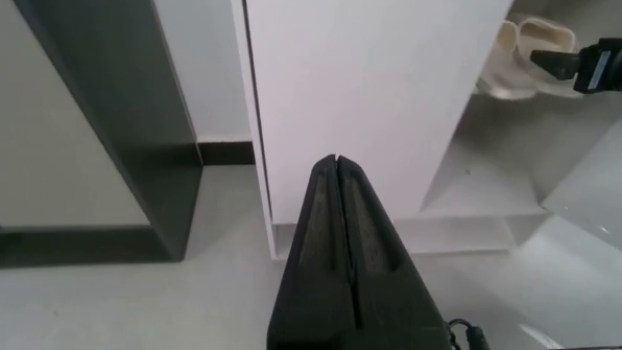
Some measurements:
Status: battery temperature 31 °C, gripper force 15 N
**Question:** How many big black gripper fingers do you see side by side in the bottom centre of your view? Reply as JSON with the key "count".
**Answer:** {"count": 2}

**Question:** Compute the depth of the spot located at column 373, row 84 in camera coordinates.
**Answer:** about 37.3 cm

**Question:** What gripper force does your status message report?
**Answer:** My status message reports a gripper force of 15 N.

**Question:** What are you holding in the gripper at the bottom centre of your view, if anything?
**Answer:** I'm not holding anything in that gripper.

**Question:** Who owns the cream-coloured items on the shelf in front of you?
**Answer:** I can't tell from the photo.

